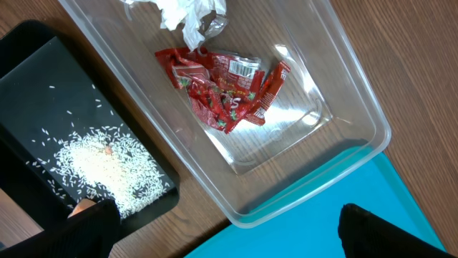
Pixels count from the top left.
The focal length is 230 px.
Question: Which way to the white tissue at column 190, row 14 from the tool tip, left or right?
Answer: From what I can see, left.

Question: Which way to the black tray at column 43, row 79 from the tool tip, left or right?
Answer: From what I can see, left.

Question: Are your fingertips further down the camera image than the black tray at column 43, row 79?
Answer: Yes.

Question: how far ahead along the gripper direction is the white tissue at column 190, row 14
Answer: Roughly 19.0 cm ahead of the tips.

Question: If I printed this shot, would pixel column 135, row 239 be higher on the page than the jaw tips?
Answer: No.

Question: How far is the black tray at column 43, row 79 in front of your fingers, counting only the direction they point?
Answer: 22.3 cm more.

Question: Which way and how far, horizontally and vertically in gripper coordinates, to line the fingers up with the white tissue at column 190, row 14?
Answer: Move the gripper 3.9 cm left and 7.3 cm up.

